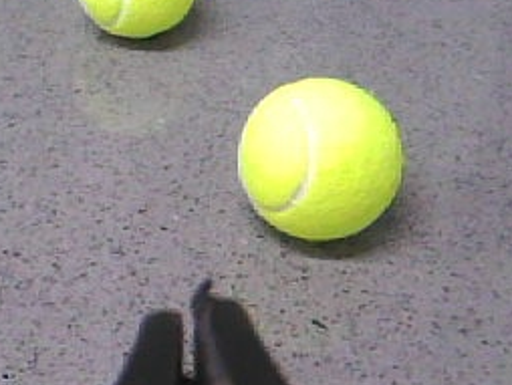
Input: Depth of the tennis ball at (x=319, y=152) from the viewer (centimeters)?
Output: about 37.8 cm
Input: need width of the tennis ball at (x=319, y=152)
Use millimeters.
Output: about 65 mm
